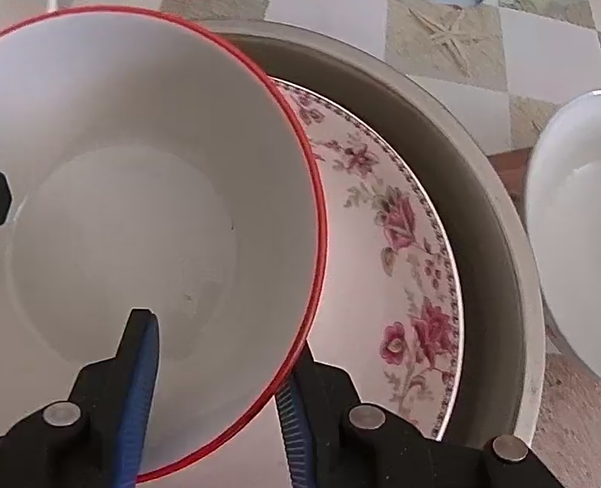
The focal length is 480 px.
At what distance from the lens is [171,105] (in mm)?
120

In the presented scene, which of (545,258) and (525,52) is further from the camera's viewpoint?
(525,52)

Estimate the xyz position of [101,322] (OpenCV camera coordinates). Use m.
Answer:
(-0.056, 0.024, 0.129)

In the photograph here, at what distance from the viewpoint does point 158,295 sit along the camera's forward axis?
0.427 feet

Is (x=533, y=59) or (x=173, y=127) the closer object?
(x=173, y=127)

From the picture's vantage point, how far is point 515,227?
0.139m

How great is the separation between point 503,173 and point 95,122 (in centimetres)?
17.6

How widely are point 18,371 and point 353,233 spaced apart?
0.380 ft

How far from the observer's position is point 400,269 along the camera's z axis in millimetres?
156

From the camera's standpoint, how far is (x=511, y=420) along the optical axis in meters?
0.123

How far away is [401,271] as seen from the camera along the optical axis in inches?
6.11

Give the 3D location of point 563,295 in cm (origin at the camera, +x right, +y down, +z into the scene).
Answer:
(11.6, 2.4, 18.9)

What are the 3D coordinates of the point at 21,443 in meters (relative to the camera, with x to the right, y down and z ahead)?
(-0.042, 0.033, 0.062)

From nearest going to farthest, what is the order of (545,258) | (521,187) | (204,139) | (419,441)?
1. (419,441)
2. (204,139)
3. (545,258)
4. (521,187)

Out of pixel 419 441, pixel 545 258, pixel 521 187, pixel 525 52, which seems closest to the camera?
pixel 419 441

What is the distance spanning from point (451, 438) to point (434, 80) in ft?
0.555

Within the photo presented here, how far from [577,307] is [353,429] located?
15.9cm

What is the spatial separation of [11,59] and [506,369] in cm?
16.2

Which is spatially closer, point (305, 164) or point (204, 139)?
point (305, 164)

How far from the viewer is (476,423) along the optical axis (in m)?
0.127

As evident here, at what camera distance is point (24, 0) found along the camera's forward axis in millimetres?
197

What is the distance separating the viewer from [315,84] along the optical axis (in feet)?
0.537

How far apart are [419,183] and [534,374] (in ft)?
0.224
